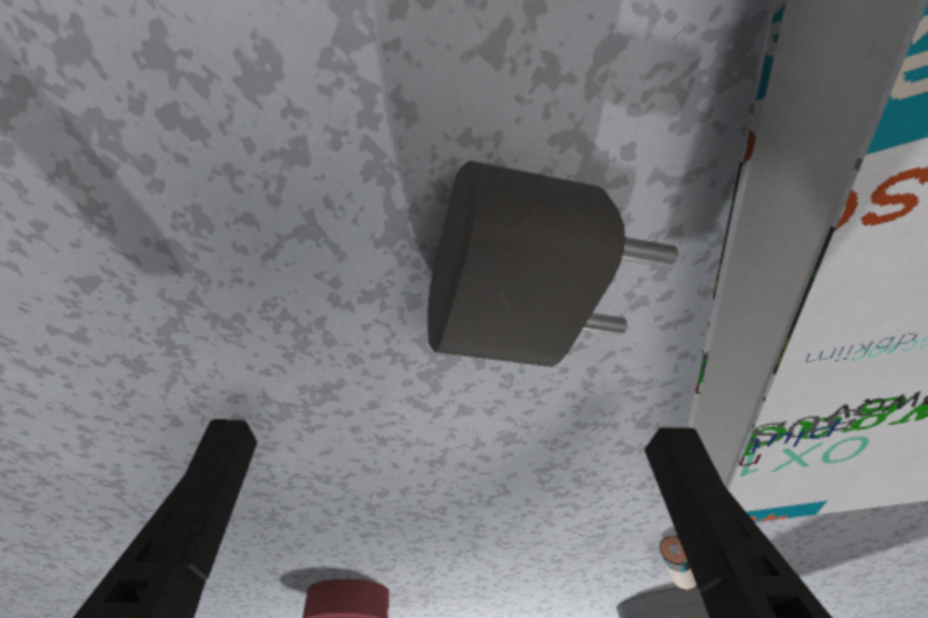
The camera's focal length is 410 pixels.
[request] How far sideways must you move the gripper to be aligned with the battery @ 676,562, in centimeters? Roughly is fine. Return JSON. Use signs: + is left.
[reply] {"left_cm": -12}
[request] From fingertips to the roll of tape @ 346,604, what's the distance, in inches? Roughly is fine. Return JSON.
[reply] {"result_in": 8}
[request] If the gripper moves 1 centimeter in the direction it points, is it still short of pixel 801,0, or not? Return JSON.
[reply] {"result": true}
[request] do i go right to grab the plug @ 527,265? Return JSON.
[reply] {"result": true}
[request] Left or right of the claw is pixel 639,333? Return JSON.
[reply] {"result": "right"}
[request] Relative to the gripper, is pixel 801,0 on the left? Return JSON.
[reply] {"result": false}
